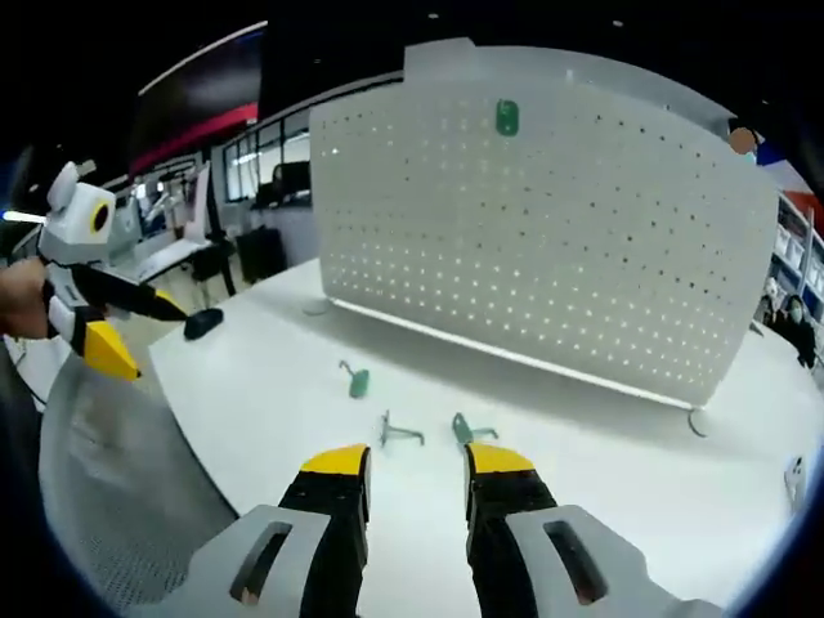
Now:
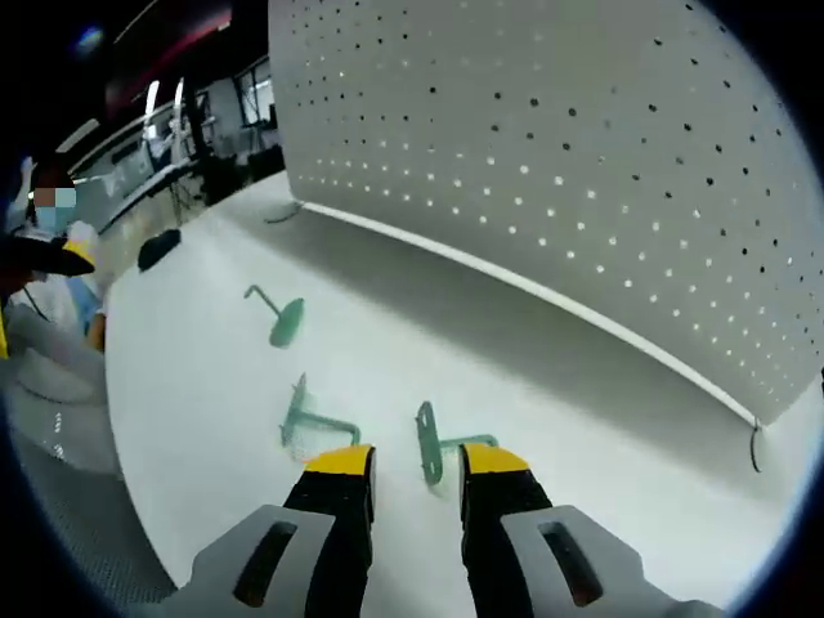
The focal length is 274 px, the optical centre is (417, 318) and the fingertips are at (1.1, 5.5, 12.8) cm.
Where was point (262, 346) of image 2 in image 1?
[343, 399]
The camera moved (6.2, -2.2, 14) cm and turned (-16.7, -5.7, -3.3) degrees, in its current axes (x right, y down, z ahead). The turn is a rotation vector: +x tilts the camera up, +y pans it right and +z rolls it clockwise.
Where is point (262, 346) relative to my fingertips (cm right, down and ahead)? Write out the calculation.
Same point in image 1: (343, 399)
Lens distortion: too large to triangulate
Depth ≈ 18.3 cm
Right of the camera ≈ -11.8 cm
Down from the camera ≈ 2.1 cm
From the fingertips = (right, down, depth) - fingertips = (-11.8, 2.1, 18.3) - (1.1, 5.5, 12.8) = (-12.9, -3.4, 5.5) cm
Between the fingers? no
